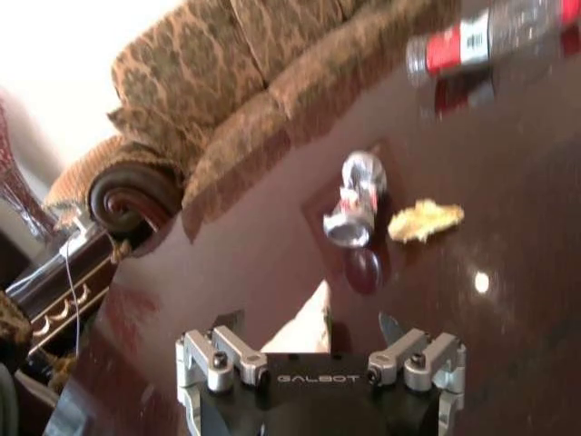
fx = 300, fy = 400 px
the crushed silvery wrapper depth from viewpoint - 34.3 cm
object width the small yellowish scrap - 3.8 cm
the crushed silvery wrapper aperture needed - 4.6 cm
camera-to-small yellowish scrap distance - 30.4 cm
